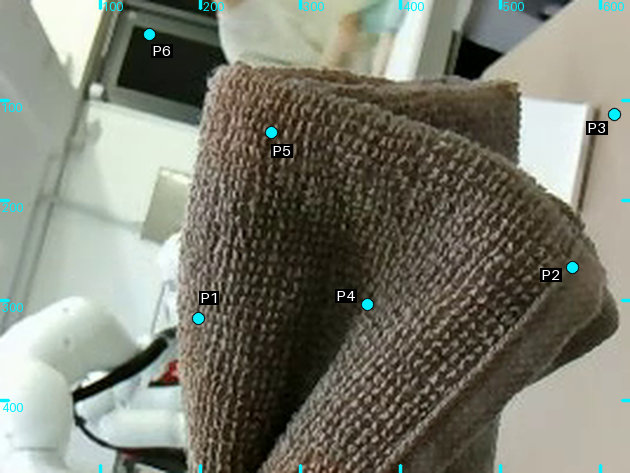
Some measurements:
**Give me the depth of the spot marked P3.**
About 75.3 cm

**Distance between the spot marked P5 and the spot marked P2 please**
About 4.7 cm

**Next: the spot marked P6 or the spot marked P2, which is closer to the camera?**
The spot marked P2

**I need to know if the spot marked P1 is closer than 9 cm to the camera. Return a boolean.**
False

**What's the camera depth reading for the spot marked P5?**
About 12.5 cm

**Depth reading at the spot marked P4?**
About 12.2 cm

